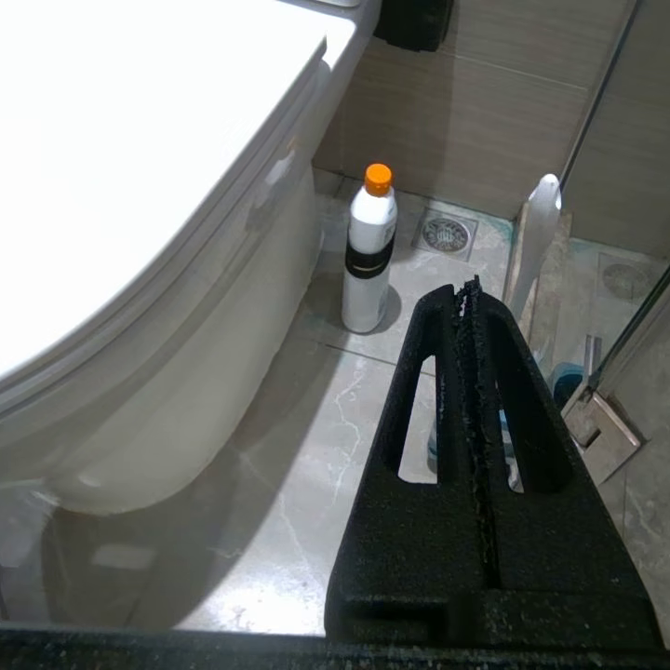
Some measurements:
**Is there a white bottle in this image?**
Yes

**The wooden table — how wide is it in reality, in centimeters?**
This image doesn't seem to have a wooden table in it.

